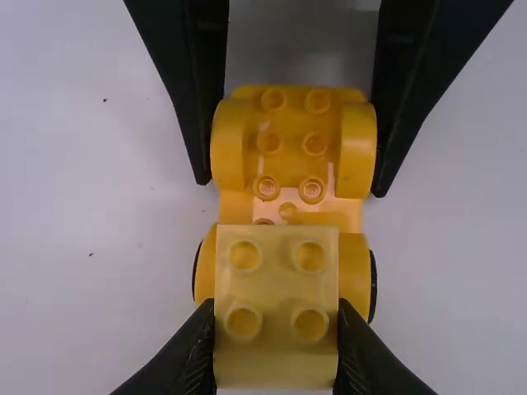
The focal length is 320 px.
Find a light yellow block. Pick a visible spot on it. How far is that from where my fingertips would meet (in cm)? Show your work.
Where the fingertips would meet: pixel (272, 317), depth ≈ 9.5 cm
Light yellow block: pixel (277, 271), depth ≈ 8.4 cm
Forward = object depth − fingertip depth = 8.4 − 9.5 = -1.1 cm
Right of the fingertips ≈ 0.1 cm
Down from the fingertips ≈ -1.6 cm
Straight-line distance = √(forward² + right² + down²) = √((-1.1)² + 0.1² + (-1.6)²) = 1.9 cm
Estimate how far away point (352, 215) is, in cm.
11.2
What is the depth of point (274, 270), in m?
0.084
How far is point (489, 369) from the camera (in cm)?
12.2
